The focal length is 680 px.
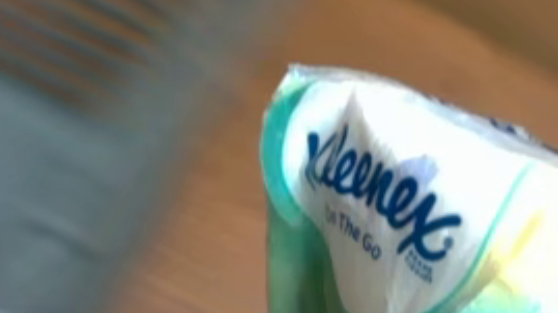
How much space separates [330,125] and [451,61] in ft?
1.74

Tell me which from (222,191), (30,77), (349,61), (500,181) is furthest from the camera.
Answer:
(349,61)

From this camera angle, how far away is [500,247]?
2.62 inches

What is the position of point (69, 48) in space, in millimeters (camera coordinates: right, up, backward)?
(-116, 62, -414)

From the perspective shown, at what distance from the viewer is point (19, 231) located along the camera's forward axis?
0.44m

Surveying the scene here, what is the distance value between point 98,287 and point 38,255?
4.1 cm

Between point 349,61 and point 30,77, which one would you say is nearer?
point 30,77

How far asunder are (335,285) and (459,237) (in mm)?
21

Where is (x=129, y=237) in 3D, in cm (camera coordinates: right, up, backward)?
(-9.4, -5.3, -47.1)

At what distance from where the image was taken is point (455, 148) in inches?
2.85

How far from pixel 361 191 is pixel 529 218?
0.02m

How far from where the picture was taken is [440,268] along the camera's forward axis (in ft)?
0.23

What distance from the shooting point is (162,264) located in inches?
18.66

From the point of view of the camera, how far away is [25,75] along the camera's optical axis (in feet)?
1.51

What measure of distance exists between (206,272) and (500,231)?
420 mm

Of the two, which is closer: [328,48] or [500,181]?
[500,181]

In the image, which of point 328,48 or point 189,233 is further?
point 328,48

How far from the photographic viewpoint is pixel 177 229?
48.7cm

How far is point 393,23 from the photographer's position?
597mm

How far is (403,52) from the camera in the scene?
1.912 ft

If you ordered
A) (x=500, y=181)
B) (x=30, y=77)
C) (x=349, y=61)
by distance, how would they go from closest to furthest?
(x=500, y=181) → (x=30, y=77) → (x=349, y=61)

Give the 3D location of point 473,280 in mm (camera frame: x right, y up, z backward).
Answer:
(20, -13, -67)

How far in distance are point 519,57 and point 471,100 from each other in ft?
0.26
